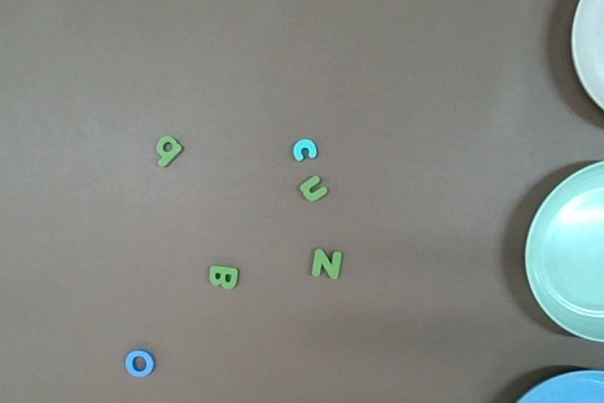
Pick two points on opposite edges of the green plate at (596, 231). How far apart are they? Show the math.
Real size ≈ 19.2 cm
Edge pixels: (594, 163), (594, 340)
Size in the image = 340 - 163 = 177 px
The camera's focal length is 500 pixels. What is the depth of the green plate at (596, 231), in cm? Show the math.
Distance = focal length × real size / size in the image = 500 × 19.2 / 177 = 54.2 cm
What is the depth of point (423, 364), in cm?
58.1
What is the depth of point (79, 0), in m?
0.55
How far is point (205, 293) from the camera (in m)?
0.58
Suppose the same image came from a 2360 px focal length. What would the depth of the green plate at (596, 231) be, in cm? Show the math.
Distance = focal length × real size / size in the image = 2360 × 19.2 / 177 = 256.0 cm
